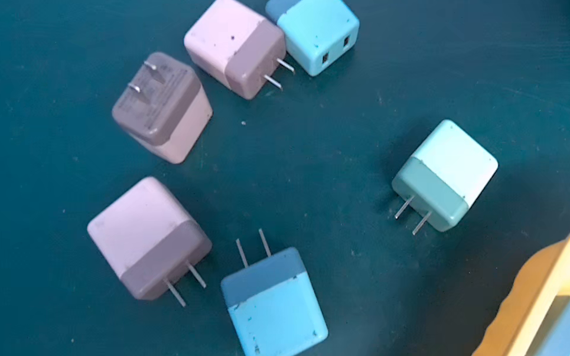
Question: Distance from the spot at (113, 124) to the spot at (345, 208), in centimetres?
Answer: 14.2

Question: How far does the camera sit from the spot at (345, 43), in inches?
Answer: 9.2

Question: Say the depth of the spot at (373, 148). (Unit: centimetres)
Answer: 23.1

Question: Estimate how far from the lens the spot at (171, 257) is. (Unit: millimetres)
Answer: 202

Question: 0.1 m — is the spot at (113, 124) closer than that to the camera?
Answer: Nope

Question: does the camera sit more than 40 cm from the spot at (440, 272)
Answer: Nope

